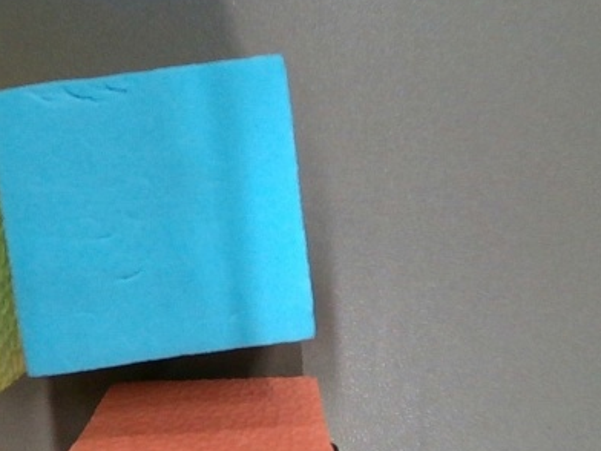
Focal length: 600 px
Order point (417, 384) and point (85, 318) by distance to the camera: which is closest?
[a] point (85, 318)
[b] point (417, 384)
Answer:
a
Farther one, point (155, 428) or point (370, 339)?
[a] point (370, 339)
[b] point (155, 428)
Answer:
a
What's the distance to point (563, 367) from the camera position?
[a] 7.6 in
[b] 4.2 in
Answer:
a
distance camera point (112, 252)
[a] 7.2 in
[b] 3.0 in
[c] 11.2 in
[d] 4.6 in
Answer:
d
